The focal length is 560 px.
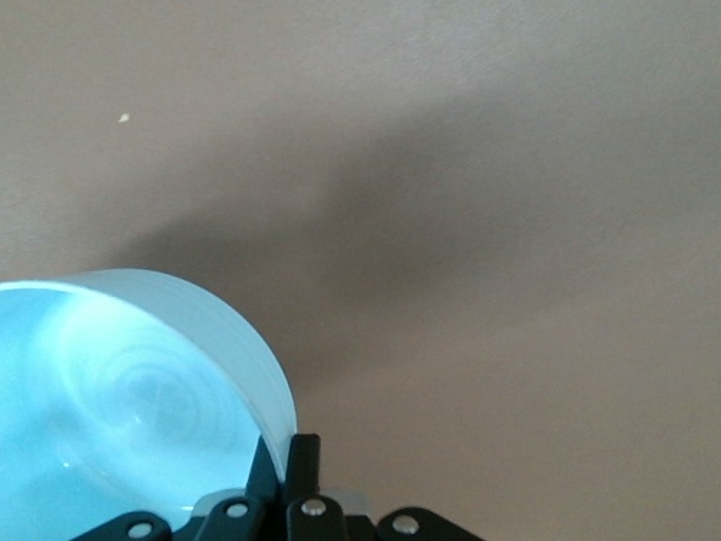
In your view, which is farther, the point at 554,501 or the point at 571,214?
the point at 554,501

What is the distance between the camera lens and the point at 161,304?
13.9cm

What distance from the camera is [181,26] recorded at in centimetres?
26.7

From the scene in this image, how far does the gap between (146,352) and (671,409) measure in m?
0.285

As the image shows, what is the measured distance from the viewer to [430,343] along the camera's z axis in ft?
1.019

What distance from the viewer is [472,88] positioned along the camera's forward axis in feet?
0.892

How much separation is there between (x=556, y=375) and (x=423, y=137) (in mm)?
151

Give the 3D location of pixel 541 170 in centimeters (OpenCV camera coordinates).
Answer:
(9.0, -5.0, 28.2)

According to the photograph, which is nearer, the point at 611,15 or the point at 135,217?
the point at 611,15

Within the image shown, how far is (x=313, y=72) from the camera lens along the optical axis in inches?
10.71

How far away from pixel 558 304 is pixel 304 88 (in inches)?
6.87

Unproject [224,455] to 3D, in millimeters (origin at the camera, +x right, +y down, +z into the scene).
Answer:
(-48, 65, 193)

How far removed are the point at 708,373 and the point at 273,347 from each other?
239 mm

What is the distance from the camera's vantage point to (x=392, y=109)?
276 millimetres

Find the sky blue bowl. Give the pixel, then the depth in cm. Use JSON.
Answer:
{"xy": [52, 418], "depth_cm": 18.9}

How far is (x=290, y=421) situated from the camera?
0.159 meters

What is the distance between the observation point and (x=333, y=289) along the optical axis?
30.4cm
